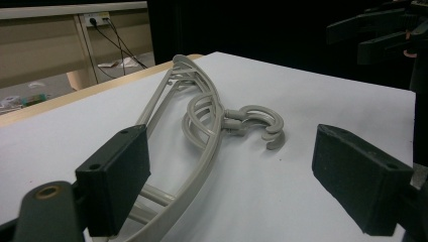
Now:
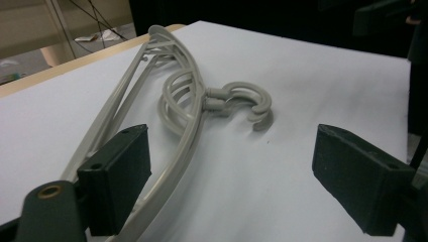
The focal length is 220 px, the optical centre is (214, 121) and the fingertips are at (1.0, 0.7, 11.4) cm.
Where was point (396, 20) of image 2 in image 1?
[394, 52]
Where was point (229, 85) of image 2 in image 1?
[245, 108]
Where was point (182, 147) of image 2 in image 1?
[206, 157]
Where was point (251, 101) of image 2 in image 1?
[265, 122]
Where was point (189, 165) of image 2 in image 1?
[209, 176]
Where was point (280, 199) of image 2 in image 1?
[291, 209]
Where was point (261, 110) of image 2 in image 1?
[274, 130]
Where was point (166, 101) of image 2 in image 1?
[189, 118]
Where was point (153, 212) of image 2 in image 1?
[177, 215]
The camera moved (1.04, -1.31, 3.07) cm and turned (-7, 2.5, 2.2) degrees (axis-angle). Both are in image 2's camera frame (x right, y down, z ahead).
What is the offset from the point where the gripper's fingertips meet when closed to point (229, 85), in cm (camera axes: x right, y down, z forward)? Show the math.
In image 1: (245, 108)
Lens distortion: small
Corrected for the turn = (245, 108) rotated by (7, -2.5, -2.2) degrees = (235, 80)
Disparity in x = 235 − 229 = 6 px, too small to triangulate
Estimated depth ≈ 29.1 cm
Right of the camera = (x − centre x) × depth ÷ focal length = (229 − 214) × 29.1 ÷ 220 = 2.0 cm
Down from the camera = (y − centre y) × depth ÷ focal length = (85 − 121) × 29.1 ÷ 220 = -4.8 cm
Offset = (right, down, depth) − fingertips = (2.0, -4.8, 29.1) − (1.0, 0.7, 11.4) = (1.0, -5.5, 17.7) cm
Between the fingers? no
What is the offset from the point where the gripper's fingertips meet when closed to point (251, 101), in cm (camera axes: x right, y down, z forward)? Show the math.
In image 1: (265, 122)
Lens distortion: small
Corrected for the turn = (265, 122) rotated by (7, -2.5, -2.2) degrees = (255, 93)
Disparity in y = 93 − 101 = -8 px, too small to triangulate
Estimated depth ≈ 30.4 cm
Right of the camera = (x − centre x) × depth ÷ focal length = (251 − 214) × 30.4 ÷ 220 = 5.1 cm
Down from the camera = (y − centre y) × depth ÷ focal length = (101 − 121) × 30.4 ÷ 220 = -2.8 cm
Offset = (right, down, depth) − fingertips = (5.1, -2.8, 30.4) − (1.0, 0.7, 11.4) = (4.1, -3.5, 19.0) cm
Between the fingers? no
